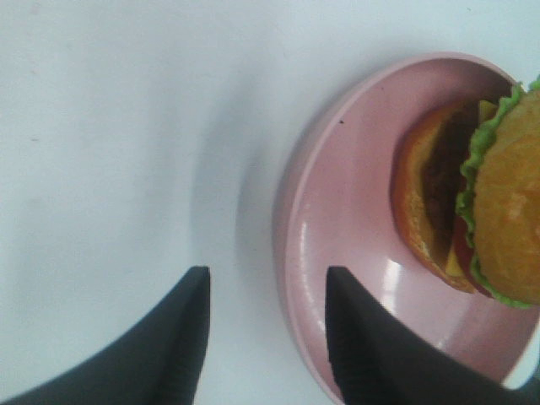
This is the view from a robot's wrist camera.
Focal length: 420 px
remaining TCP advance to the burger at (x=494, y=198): 63 mm
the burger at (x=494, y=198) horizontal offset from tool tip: right 96 mm
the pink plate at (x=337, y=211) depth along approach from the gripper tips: 106 mm
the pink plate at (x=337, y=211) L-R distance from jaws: right 39 mm
